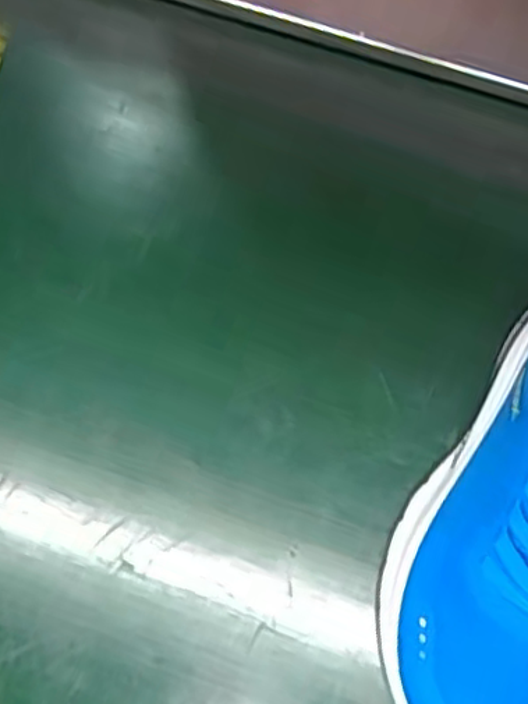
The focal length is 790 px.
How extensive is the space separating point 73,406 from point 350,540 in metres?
0.149

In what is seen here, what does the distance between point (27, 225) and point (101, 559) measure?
17.1cm

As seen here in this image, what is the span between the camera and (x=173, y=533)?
0.379 metres

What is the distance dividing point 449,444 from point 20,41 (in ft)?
1.024

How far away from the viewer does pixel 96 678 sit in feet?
1.221

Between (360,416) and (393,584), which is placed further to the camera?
(360,416)

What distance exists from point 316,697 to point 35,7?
382 millimetres

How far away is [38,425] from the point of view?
39.2cm

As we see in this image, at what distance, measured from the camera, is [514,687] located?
31.7 cm

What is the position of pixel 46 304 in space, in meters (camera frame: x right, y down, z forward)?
(-0.109, -0.024, 0.401)

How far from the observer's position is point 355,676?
368 mm

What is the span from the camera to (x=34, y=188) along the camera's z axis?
412 mm

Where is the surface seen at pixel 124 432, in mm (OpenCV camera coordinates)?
(-67, 39, 389)

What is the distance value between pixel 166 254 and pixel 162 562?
0.151m

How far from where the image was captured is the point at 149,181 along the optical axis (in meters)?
0.412

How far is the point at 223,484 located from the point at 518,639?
146 millimetres

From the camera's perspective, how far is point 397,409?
386 mm

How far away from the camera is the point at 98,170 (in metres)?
0.410

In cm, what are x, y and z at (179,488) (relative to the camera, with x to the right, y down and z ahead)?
(-4.0, 6.5, 38.2)
